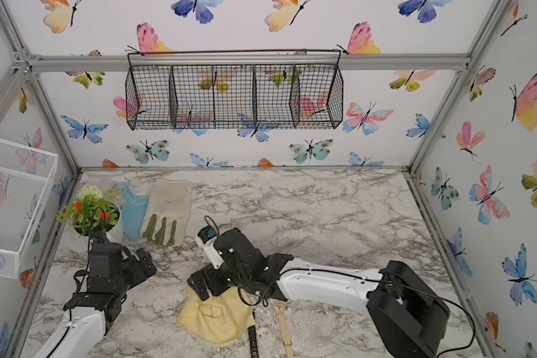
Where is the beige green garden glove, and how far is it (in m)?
(169, 200), 1.119 m
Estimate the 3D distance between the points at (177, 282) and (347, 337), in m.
0.45
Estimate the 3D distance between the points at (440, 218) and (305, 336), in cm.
62.9
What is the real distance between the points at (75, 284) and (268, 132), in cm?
75.3
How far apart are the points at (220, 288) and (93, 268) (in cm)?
27.4
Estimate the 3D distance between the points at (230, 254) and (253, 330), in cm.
29.2
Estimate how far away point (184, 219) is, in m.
1.09
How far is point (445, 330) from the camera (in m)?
0.51
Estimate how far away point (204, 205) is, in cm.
113.4
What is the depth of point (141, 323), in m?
0.90
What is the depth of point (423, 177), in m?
1.24
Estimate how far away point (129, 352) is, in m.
0.85
